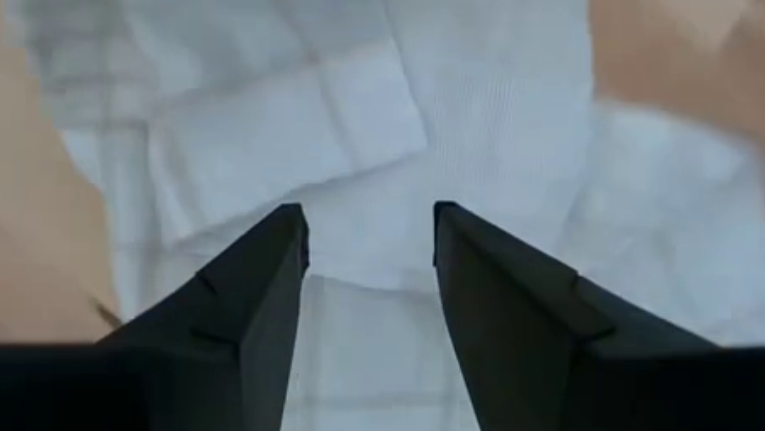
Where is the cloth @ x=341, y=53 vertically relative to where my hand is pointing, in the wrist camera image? up 0.4 cm
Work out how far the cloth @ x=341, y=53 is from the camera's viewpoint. about 24.6 cm
